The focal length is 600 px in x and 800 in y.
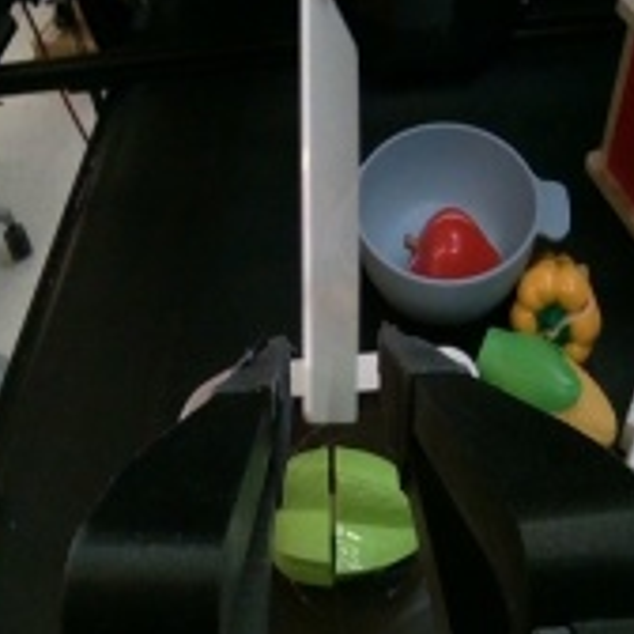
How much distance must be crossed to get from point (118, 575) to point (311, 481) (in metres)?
0.216

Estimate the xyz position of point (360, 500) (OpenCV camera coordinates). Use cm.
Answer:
(2.0, 6.4, 28.2)

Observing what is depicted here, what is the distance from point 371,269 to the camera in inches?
16.00

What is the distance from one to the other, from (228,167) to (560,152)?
0.976 ft

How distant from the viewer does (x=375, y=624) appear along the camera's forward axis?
291 millimetres

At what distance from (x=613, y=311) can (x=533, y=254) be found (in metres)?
0.067

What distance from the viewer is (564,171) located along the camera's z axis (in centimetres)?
49.3

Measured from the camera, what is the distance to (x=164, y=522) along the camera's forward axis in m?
0.078

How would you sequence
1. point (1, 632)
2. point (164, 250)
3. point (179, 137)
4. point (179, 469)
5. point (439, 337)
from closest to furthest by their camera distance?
point (179, 469), point (1, 632), point (439, 337), point (164, 250), point (179, 137)

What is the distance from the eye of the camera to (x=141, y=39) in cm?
74.0

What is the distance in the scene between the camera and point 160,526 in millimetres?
77

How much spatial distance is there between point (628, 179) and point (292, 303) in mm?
259

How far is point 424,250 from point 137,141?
34.0 centimetres

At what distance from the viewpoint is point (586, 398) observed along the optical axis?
33.9 centimetres

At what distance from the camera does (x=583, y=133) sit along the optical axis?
517mm

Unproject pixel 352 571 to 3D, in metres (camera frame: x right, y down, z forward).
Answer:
(0.017, 0.089, 0.279)

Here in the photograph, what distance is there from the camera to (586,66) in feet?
1.882

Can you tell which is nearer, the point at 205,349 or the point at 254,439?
the point at 254,439

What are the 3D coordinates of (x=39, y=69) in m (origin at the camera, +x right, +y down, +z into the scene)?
(-0.328, -0.219, 0.684)

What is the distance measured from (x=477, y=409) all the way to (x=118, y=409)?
36.1 centimetres

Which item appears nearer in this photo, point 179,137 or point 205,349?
point 205,349

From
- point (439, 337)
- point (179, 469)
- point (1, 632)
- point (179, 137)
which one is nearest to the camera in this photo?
point (179, 469)

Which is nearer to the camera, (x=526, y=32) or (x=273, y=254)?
(x=273, y=254)
